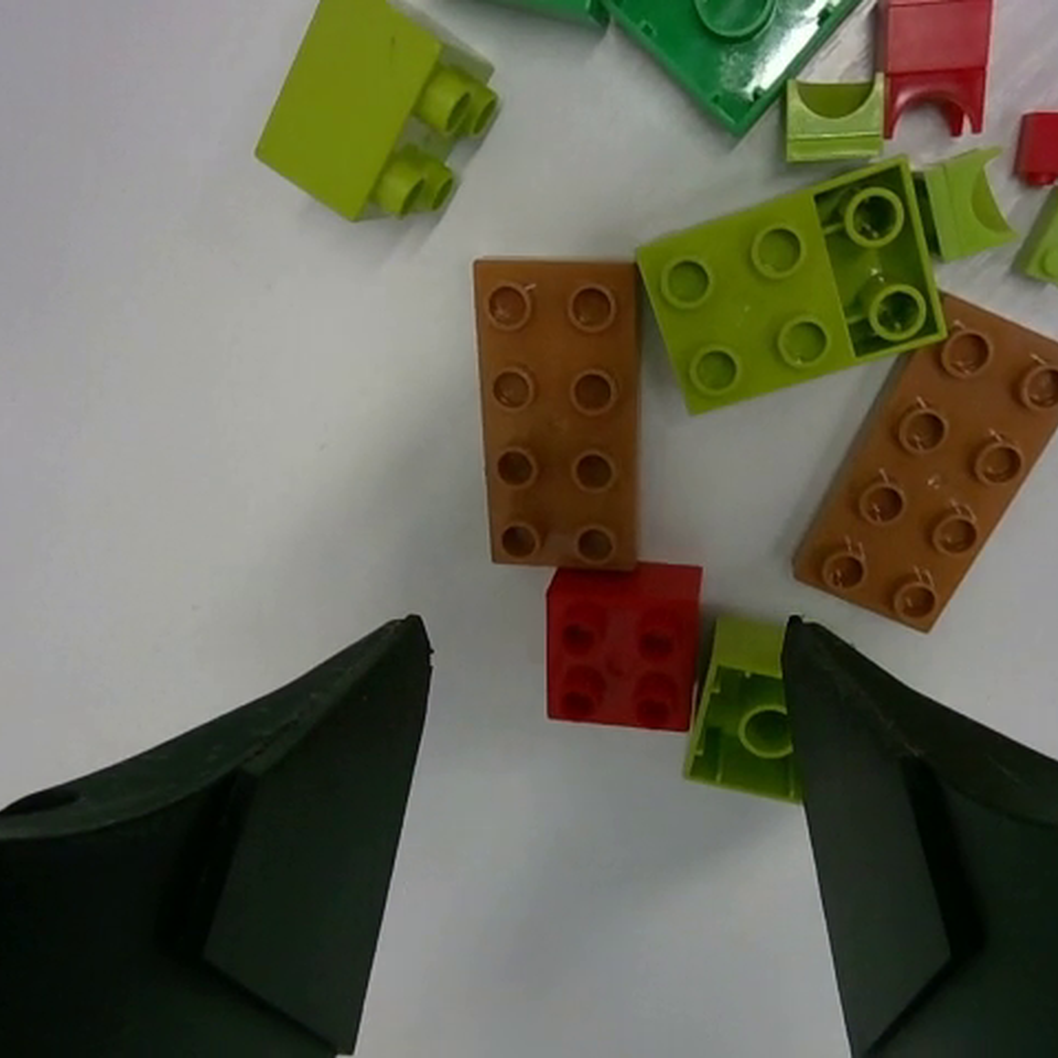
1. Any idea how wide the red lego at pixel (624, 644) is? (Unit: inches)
about 1.3 in
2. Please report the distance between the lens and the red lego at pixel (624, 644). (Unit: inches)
about 7.1 in
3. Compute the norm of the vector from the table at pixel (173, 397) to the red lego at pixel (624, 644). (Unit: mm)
about 115 mm
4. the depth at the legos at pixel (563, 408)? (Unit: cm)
about 17.2 cm
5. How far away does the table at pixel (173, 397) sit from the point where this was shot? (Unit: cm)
about 19.1 cm
